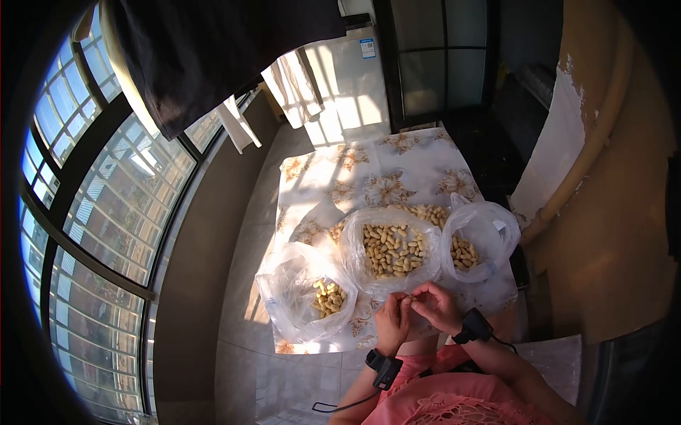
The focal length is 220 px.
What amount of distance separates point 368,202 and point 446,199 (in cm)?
21.7

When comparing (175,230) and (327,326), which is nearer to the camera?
(327,326)

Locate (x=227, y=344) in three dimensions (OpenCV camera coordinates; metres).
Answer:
(-0.728, 0.798, 0.922)

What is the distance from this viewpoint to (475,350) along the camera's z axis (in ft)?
1.005

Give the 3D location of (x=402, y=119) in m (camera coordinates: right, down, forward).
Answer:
(0.329, -0.583, 1.316)

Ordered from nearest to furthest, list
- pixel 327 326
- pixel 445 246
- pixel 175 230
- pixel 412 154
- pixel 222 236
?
pixel 327 326 → pixel 445 246 → pixel 412 154 → pixel 175 230 → pixel 222 236

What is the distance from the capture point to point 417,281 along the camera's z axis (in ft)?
1.387

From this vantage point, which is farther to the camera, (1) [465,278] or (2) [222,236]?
(2) [222,236]

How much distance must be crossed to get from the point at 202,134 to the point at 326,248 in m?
1.755

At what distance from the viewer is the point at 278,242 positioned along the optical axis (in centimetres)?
57.7

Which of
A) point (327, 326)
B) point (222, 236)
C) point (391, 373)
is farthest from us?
point (222, 236)

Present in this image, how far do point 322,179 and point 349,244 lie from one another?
296mm

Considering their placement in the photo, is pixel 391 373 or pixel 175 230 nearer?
pixel 391 373

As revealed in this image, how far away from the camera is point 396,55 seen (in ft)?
3.115

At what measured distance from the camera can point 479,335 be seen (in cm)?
29.5

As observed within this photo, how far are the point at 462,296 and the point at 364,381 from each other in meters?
0.274

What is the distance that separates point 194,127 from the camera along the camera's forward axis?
4.070 feet

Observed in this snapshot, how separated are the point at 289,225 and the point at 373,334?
1.240ft

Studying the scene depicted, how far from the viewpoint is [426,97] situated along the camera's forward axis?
1202 millimetres

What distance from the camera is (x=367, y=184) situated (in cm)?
63.2

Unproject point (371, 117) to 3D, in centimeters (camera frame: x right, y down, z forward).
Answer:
(11.5, -54.3, 121.7)

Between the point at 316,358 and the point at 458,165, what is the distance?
0.998 metres

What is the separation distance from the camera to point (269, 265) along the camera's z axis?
1.553 ft
